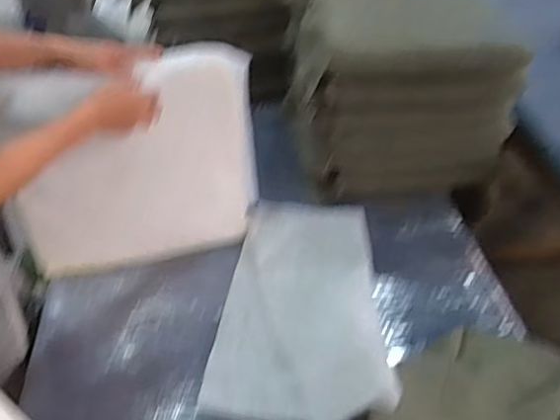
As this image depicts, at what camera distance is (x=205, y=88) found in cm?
103.5

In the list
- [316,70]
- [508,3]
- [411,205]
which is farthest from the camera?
[508,3]

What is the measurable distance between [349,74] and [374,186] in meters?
0.330

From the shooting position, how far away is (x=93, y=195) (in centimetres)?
106.3

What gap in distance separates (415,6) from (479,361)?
2.424ft

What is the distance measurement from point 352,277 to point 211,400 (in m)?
0.343

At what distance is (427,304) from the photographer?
1128 mm

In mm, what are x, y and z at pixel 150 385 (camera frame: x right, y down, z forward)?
(-231, 311, 959)

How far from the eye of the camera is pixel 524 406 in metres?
0.902

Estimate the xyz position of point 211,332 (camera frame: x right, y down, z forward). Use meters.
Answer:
(-0.129, 0.228, 1.022)

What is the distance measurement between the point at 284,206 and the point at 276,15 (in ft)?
1.761

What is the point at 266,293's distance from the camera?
1081 millimetres

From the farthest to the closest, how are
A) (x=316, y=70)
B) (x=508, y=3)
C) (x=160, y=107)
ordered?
1. (x=508, y=3)
2. (x=316, y=70)
3. (x=160, y=107)

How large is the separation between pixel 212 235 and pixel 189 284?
10.9 centimetres

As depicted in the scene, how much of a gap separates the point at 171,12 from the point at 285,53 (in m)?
0.332

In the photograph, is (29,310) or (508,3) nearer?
(29,310)

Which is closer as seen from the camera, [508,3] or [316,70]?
[316,70]

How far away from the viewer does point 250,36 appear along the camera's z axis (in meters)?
1.509

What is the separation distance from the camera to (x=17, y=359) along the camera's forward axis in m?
0.969

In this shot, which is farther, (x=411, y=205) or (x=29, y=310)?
(x=411, y=205)

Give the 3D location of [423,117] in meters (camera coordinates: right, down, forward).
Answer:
(0.285, -0.188, 1.187)

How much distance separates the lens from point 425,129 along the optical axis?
1.214 metres

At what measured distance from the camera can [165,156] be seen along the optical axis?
1.048m
